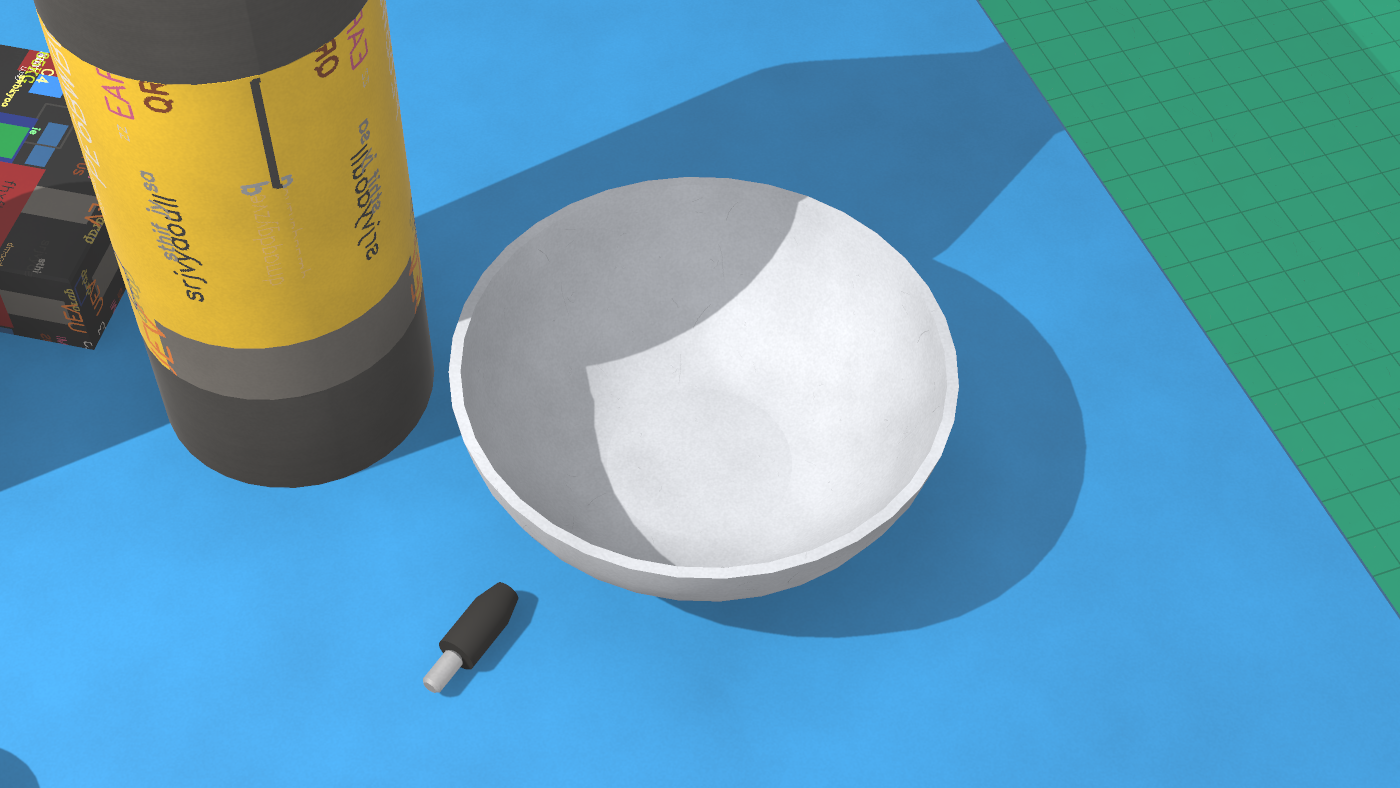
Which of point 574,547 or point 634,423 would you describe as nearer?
point 574,547

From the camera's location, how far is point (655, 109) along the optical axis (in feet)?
2.021

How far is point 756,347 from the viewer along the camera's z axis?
546 millimetres

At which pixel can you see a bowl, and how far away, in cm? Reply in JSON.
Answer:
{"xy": [703, 386], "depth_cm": 54.3}

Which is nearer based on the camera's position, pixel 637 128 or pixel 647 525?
pixel 647 525

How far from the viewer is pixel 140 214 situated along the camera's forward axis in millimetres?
443

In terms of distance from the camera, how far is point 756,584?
1.507 ft

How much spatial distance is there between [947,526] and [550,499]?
0.355ft

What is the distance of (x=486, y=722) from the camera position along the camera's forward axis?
48.2cm

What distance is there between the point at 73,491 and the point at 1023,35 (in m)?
1.547

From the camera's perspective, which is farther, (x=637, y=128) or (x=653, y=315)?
(x=637, y=128)

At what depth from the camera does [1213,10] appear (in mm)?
1964

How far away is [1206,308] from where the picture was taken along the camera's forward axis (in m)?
1.720

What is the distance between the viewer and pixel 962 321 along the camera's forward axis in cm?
56.6

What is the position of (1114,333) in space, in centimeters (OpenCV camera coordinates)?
(12.2, -1.8, 56.5)

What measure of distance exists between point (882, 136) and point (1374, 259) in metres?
1.282

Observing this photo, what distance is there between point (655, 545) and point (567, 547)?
54mm

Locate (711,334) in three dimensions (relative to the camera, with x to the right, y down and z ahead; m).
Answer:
(0.003, -0.017, 0.548)
